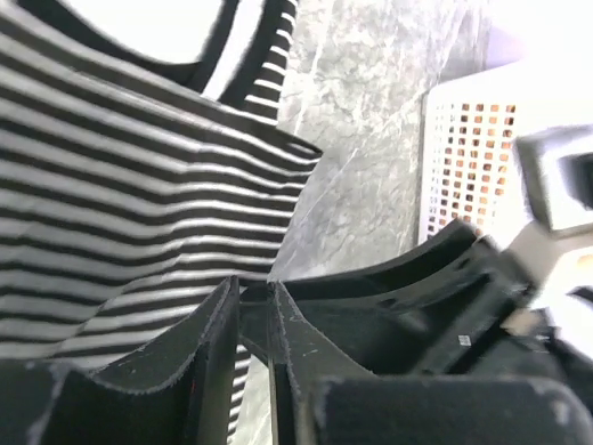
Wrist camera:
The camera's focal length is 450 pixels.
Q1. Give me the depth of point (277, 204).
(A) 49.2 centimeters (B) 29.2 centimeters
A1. B

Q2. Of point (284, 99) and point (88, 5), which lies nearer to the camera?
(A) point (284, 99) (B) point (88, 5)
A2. B

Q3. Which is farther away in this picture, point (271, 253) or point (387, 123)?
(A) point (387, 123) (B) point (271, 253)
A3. A

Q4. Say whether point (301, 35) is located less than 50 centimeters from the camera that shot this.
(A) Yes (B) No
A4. A

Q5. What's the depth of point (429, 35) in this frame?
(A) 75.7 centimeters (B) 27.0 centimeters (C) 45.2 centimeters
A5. C

